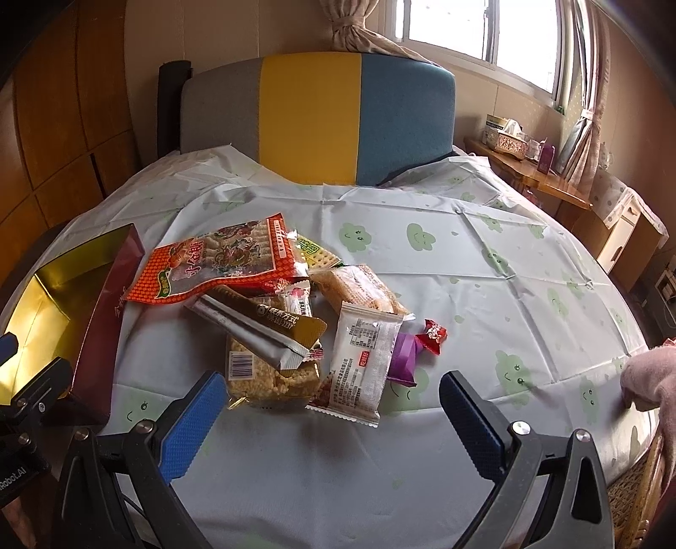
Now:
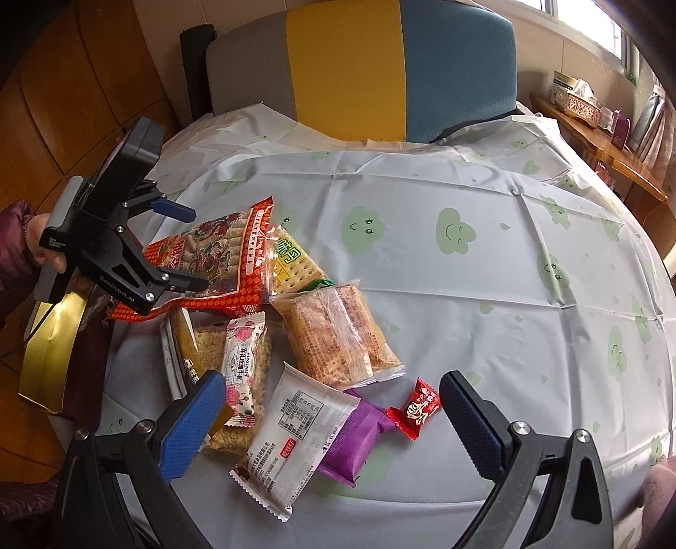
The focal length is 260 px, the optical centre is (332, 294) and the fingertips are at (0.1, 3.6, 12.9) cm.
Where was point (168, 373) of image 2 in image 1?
[230, 327]
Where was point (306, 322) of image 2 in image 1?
[345, 283]
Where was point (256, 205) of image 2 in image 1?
[271, 217]
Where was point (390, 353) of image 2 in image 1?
[401, 306]
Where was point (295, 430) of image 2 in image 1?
[366, 344]
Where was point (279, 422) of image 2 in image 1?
[350, 342]
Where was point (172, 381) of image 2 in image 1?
[239, 331]
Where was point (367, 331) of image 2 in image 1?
[385, 290]
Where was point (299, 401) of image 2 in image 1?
[362, 324]
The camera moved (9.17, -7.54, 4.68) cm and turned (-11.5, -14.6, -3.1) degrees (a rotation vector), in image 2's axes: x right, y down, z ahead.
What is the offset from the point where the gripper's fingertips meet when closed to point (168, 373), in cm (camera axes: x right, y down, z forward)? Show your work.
Same point in image 1: (230, 327)
Lens distortion: too large to triangulate
Depth ≈ 15.7 cm
Right of the camera ≈ -12.0 cm
Down from the camera ≈ 5.7 cm
Offset = (right, down, depth) − fingertips = (-12.0, 5.7, 15.7) − (0.1, 3.6, 12.9) = (-12.1, 2.1, 2.8) cm
Between the fingers? no
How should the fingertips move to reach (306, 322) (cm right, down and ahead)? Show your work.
Same point in image 1: (345, 283)
Lens distortion: small
Without the rotation = (345, 283) rotated by (11.5, 14.6, 3.1) degrees = (418, 230)
Shift in x = 418 − 306 = 112 px
Pixels from centre = 418 − 332 = 86 px
Depth = (focal length × move right − pixels from centre × move ahead) / shift = (260 × 9.17 − 86 × 4.68) / 112 = (2384.2 − 402.48) / 112 = 1981.72 / 112 = 17.7 cm
Right of the camera = (x − centre x) × depth / focal length = (306 − 332) × 17.7 / 260 = -1.8 cm
Down from the camera = (y − centre y) × depth / focal length = (322 − 294) × 17.7 / 260 = 1.9 cm
Offset = (right, down, depth) − fingertips = (-1.8, 1.9, 17.7) − (0.1, 3.6, 12.9) = (-1.9, -1.7, 4.8) cm
Between the fingers? no
